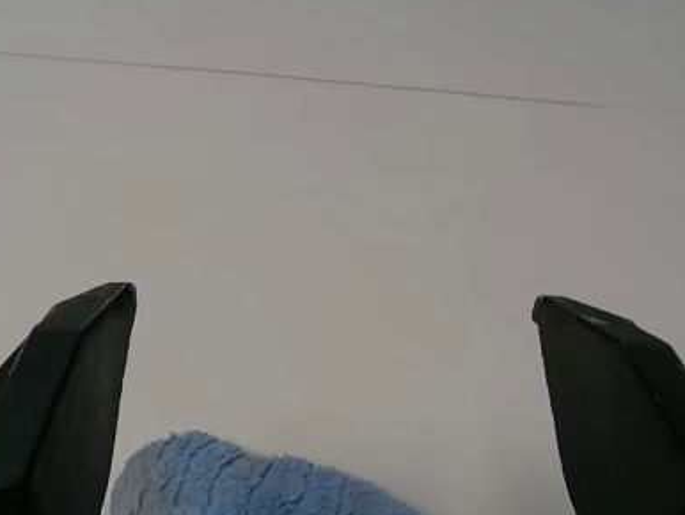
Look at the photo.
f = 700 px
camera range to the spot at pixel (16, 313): 26.6 cm
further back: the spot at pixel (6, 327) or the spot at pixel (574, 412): The spot at pixel (6, 327)
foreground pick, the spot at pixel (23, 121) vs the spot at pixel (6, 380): The spot at pixel (6, 380)
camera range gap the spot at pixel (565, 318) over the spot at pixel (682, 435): 3.1 cm
